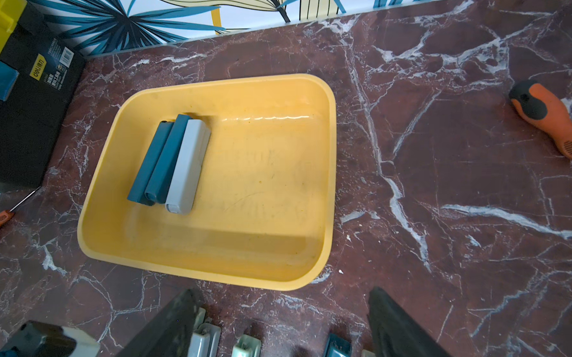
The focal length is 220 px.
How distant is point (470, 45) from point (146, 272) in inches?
23.15

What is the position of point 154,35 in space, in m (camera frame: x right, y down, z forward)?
(-0.316, -0.318, 0.503)

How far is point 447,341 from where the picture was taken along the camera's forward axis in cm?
23.8

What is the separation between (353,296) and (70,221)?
50.8 centimetres

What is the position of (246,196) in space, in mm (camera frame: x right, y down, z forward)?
(-60, 25, 329)

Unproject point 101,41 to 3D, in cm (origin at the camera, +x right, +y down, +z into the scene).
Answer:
(-46.8, -32.3, 52.8)

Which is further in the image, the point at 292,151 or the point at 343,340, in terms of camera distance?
the point at 292,151

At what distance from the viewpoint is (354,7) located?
414 mm

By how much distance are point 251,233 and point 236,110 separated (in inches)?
7.41

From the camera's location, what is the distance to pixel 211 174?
1.157 ft

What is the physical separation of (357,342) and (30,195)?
26.13 inches

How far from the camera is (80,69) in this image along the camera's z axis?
0.523 meters

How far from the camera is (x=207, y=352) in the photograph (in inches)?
10.46

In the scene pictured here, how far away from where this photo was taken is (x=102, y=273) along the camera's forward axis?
35.0 centimetres

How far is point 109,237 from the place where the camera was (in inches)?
12.74

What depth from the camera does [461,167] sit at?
0.928ft

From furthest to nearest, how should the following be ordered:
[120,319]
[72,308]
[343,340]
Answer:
[72,308] → [120,319] → [343,340]

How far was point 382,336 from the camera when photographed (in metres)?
0.085

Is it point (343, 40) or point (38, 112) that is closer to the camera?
point (343, 40)

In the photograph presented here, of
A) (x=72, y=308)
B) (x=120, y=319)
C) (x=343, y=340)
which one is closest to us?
(x=343, y=340)

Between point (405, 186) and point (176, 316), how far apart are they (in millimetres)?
292

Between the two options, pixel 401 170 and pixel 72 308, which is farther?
pixel 72 308

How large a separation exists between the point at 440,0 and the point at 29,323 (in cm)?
61.9
